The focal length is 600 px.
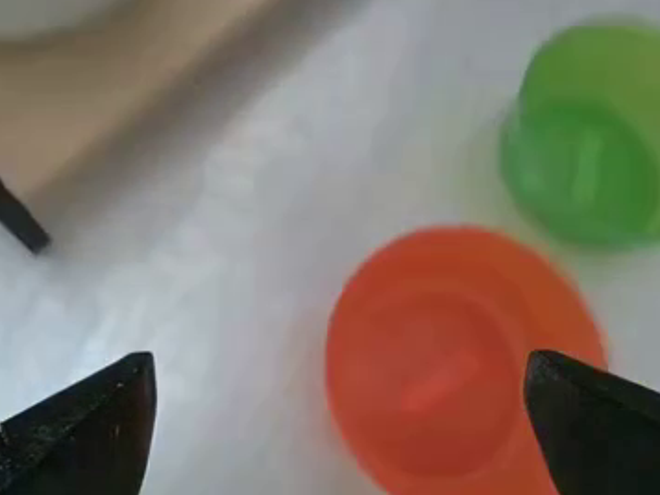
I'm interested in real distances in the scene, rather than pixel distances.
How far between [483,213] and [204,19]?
0.176m

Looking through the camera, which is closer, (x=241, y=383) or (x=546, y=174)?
(x=241, y=383)

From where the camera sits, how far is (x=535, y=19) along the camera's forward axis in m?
0.388

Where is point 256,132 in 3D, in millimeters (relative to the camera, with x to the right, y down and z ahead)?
(-40, -62, 323)

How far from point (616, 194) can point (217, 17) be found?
23.5 centimetres

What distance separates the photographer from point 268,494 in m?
0.262

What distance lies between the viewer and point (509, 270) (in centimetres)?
28.8

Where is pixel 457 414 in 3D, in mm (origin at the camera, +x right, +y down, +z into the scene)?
(60, 80, 286)

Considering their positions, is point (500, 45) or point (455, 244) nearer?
point (455, 244)

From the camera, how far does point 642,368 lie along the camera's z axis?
32.0 cm

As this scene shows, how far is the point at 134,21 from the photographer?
27.7 centimetres

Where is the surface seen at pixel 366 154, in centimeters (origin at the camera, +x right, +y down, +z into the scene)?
(1.9, -5.1, 33.1)

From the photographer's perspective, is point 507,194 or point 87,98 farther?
point 507,194

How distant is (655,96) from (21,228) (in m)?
0.339

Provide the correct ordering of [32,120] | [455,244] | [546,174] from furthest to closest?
[546,174], [455,244], [32,120]

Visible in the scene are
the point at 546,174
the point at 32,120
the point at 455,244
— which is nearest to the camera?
the point at 32,120

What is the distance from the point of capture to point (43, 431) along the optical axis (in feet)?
0.228

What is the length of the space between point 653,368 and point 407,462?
0.146m

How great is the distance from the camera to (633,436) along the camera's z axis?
0.262 feet

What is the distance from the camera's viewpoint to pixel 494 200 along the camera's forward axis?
0.337 metres

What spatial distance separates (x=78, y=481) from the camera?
2.80 inches

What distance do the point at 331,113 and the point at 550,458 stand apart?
0.860ft

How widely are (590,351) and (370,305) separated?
0.102 m
